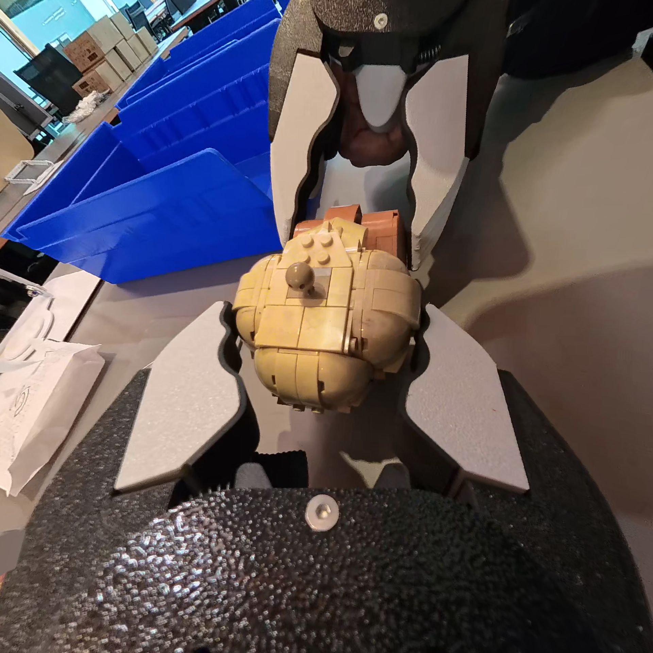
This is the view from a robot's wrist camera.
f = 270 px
[request] Where along the depth axis is the surface at 116,232, counting from the camera? Round it.
[reply] The camera sees the surface at 116,232 at a depth of 25 cm.
[request] Give me the range from the camera to the surface at 639,256. Round it.
[reply] The surface at 639,256 sits 14 cm from the camera.
[request] Farther one, the surface at 455,274 or the surface at 542,64?
[reply] For the surface at 455,274 versus the surface at 542,64, the deeper object is the surface at 542,64.
[request] Is the surface at 523,26 more than 11 cm from where the picture was taken? Yes or no?
[reply] yes
[request] distance from camera to the surface at 130,15? Round it.
[reply] The range from the camera to the surface at 130,15 is 404 cm.
[request] how far between the surface at 116,232 and the surface at 542,64
Round it.
[reply] Between the surface at 116,232 and the surface at 542,64, the distance is 39 cm.
